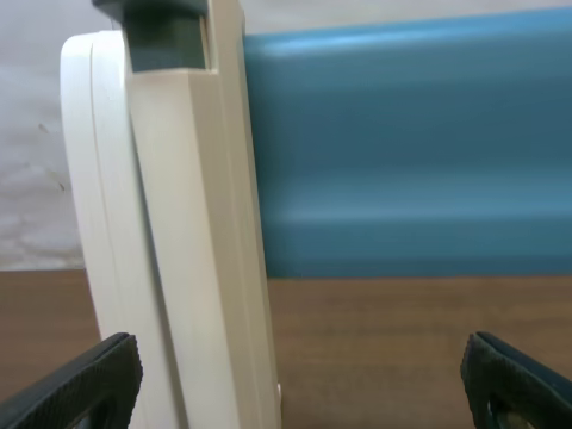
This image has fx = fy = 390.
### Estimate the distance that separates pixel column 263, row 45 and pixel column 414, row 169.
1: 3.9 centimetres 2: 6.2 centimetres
2

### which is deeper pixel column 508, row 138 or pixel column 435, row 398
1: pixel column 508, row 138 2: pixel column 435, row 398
2

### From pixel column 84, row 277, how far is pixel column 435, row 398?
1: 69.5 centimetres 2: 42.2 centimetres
2

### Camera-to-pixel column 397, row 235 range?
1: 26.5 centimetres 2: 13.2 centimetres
2

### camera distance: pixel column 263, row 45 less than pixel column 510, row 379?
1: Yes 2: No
2

